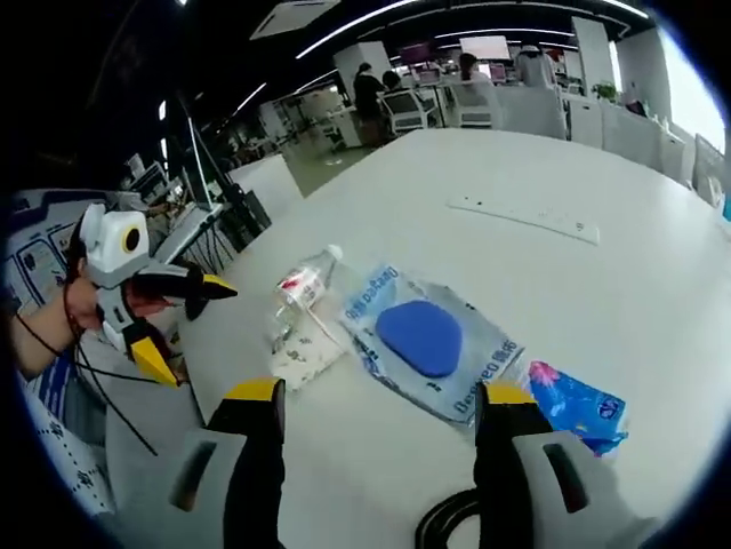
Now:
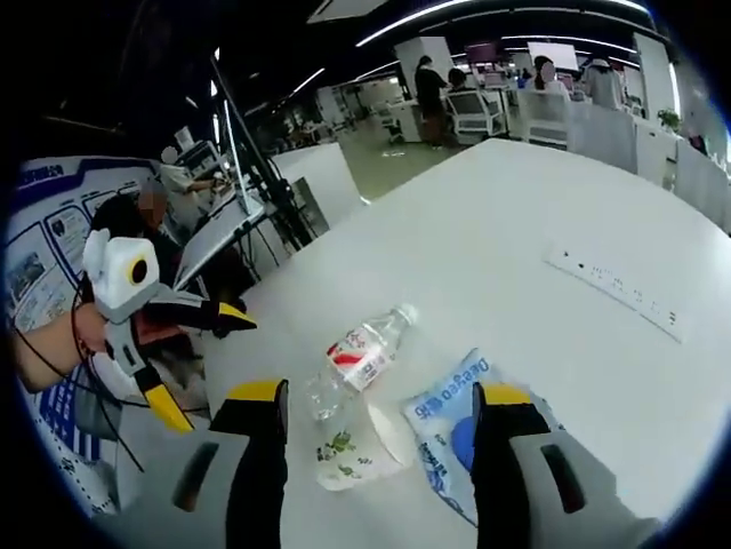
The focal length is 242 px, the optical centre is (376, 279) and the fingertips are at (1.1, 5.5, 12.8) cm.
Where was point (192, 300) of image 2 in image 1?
[178, 271]
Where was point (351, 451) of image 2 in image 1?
[295, 337]
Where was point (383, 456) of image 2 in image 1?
[322, 342]
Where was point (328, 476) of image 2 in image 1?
[280, 364]
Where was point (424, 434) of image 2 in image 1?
[355, 330]
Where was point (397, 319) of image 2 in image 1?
[327, 256]
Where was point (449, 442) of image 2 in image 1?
[375, 332]
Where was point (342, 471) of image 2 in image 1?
[290, 356]
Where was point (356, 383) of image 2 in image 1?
[300, 302]
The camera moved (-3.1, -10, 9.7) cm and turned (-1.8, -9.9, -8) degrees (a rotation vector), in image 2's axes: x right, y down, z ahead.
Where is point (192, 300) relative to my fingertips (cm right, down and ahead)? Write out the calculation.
Same point in image 1: (178, 271)
Lens distortion: too large to triangulate
Estimated depth ≈ 20.9 cm
Right of the camera ≈ -20.4 cm
Down from the camera ≈ 2.3 cm
From the fingertips = (right, down, depth) - fingertips = (-20.4, 2.3, 20.9) - (1.1, 5.5, 12.8) = (-21.5, -3.2, 8.1) cm
Between the fingers? no
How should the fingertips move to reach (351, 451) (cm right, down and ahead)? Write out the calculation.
Same point in image 1: (295, 337)
Lens distortion: too large to triangulate
Estimated depth ≈ 16.4 cm
Right of the camera ≈ -2.1 cm
Down from the camera ≈ 14.4 cm
From the fingertips = (right, down, depth) - fingertips = (-2.1, 14.4, 16.4) - (1.1, 5.5, 12.8) = (-3.2, 8.9, 3.6) cm
Between the fingers? no
